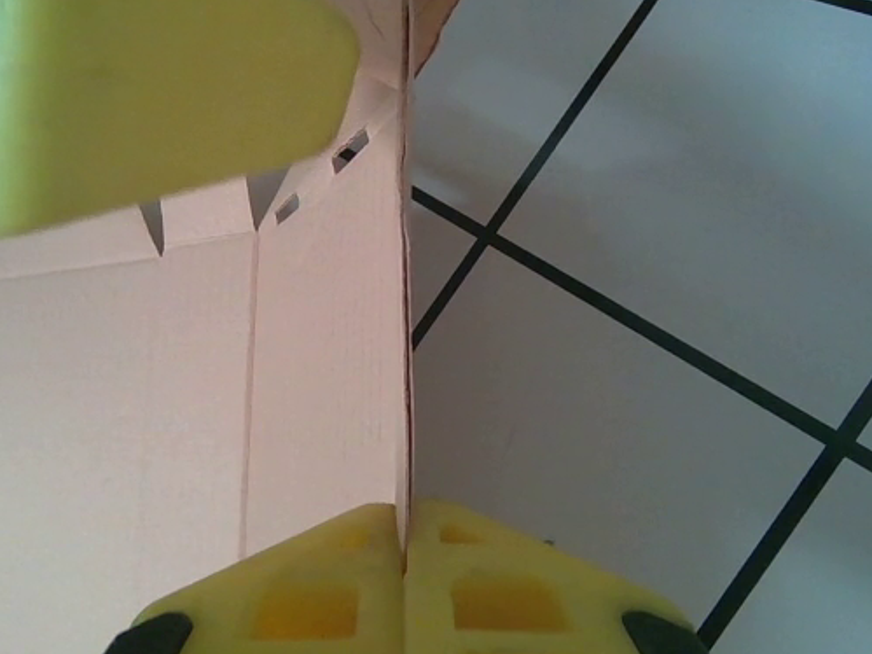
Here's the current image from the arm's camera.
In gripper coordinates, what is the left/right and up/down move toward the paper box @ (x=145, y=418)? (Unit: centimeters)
In the tool frame, pointing the fingers straight at the paper box @ (x=145, y=418) calls for a shift of 8.2 cm left and 6.8 cm down.
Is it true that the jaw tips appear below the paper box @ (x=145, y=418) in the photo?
Yes.
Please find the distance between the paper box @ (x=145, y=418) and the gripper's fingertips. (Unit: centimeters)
The distance separating the paper box @ (x=145, y=418) from the fingertips is 15.7 cm.
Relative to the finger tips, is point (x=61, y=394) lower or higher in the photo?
In the photo, point (x=61, y=394) appears higher than the finger tips.
